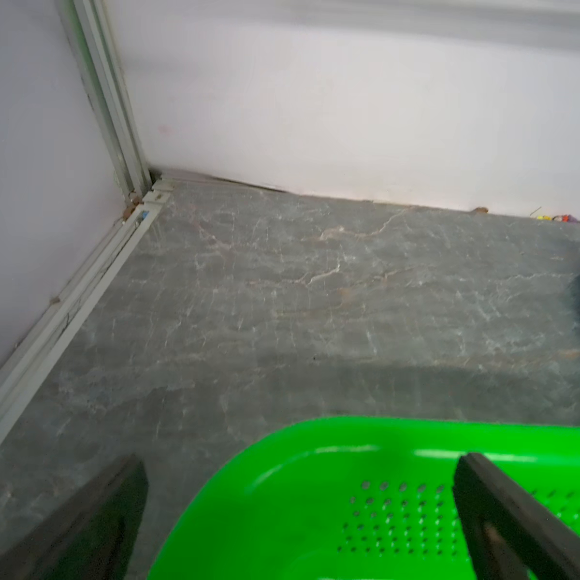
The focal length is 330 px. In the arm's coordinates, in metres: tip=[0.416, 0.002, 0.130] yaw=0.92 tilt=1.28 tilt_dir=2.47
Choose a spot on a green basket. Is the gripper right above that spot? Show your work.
Green basket: pixel (330, 502)
Spot straight below the gripper: (285, 554)
Gap right in the image ≈ 0.017 m
Gap up in the image ≈ 0.006 m
Image right, in the arm's axes = (cos(yaw), sin(yaw)) = (cos(0.92), sin(0.92)) = (0.606, 0.796)
Image up, in the arm's axes = (-sin(yaw), cos(yaw)) = (-0.796, 0.606)
Move = gap right × image right + gap up × image up = 0.017 × (0.606, 0.796) + 0.006 × (-0.796, 0.606) = (0.006, 0.017) m
Goal = tip + move = (0.416, 0.002) + (0.006, 0.017) = (0.422, 0.019) m
Length of the move = √(0.006² + 0.017²) = 0.018 m
Lined up (within 0.02 m)? 0.018 < 0.02, so yes
